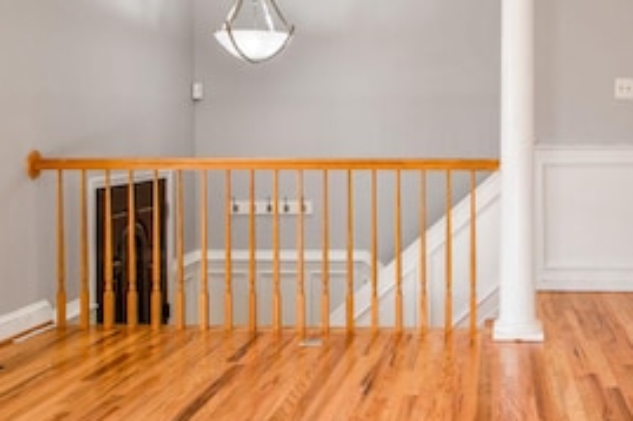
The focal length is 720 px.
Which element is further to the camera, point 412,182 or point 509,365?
point 412,182

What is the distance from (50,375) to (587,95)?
3.09 meters

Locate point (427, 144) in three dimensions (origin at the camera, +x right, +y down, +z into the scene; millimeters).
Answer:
(854, -504, 5357)

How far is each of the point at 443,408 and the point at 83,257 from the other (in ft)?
7.09

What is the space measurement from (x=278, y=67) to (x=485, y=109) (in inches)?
63.4

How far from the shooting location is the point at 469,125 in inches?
207

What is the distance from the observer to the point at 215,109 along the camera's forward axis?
572cm

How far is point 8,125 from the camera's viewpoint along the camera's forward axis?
144 inches

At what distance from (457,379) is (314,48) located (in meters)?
3.29

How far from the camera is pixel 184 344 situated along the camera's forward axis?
11.6 feet

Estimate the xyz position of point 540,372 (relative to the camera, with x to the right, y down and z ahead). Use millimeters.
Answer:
(907, 653, 2834)

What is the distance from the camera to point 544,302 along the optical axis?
3.95 metres

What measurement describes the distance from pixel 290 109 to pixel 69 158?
1.93 m

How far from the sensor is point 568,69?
4082 millimetres

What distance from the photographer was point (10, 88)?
12.0ft

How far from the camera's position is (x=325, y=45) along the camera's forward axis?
17.8ft

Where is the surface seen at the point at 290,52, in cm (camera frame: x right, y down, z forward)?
(-17, -121, 550)

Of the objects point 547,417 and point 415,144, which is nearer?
point 547,417

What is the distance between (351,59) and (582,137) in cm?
199

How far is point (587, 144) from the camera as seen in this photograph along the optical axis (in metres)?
4.09

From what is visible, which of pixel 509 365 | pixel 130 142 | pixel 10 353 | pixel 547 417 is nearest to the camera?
pixel 547 417

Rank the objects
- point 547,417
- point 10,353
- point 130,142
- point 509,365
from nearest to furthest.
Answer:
point 547,417 → point 509,365 → point 10,353 → point 130,142
